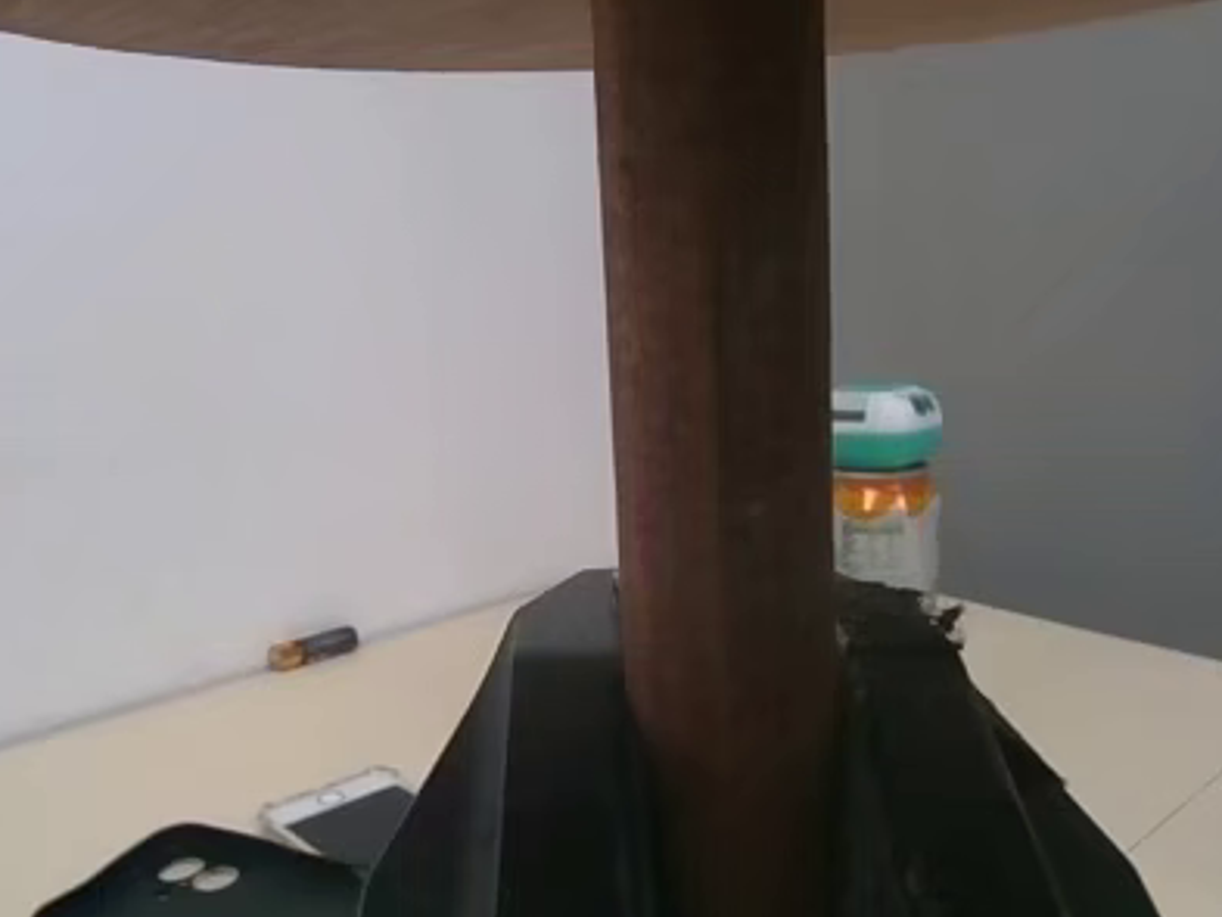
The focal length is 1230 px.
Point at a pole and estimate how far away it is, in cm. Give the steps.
Position in the image: (710, 368)
Endpoints: (620, 578), (831, 573)
Apparent size = sqrt((831 - 620)**2 + (578 - 573)**2) = 211 px
Real size ~ 1.2 cm
Depth = focal length * real size / apparent size = 1230 * 1.2 / 211 = 7.0 cm
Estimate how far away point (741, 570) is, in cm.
6.6
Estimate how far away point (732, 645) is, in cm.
6.7
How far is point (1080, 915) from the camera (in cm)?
6.0
